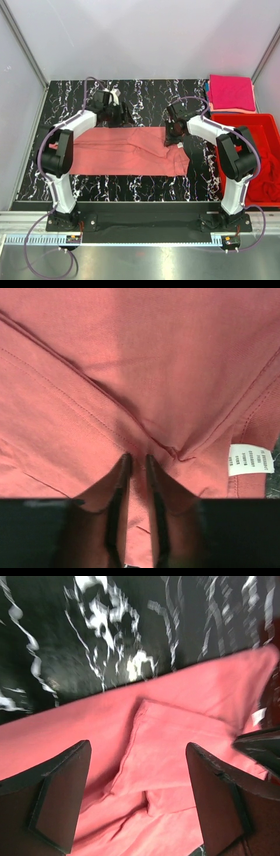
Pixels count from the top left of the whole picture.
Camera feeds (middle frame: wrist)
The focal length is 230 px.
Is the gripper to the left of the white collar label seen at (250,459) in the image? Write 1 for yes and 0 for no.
1
